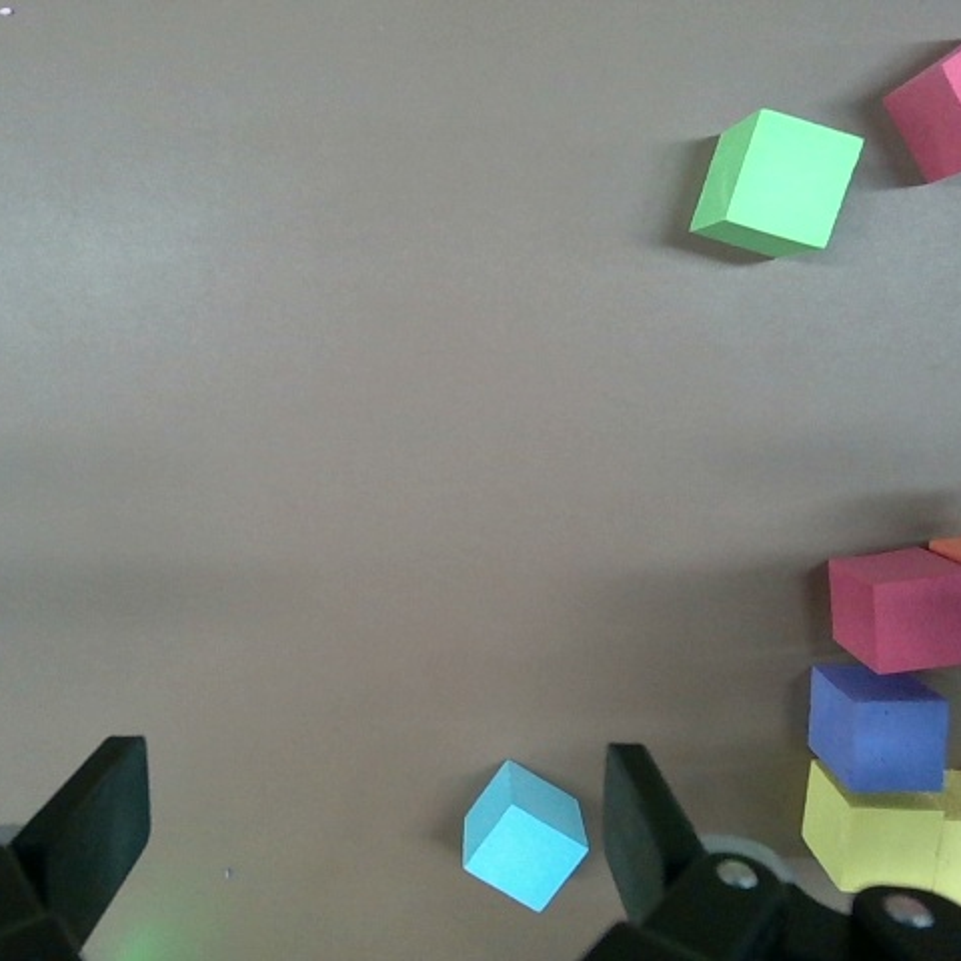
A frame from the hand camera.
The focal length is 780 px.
Question: For my lab report, what is the width of the green block near (783, 169)? (in centimeters)
Answer: 7.8 cm.

Question: Measure the width of the light blue block near (525, 829) from the image. (in centimeters)
Answer: 8.0 cm.

Question: What depth does the camera see the purple block near (875, 729) at? (in centimeters)
Answer: 48.3 cm.

Question: What depth would a depth sensor at the camera report for the green block near (783, 169)? (in centimeters)
Answer: 42.3 cm.

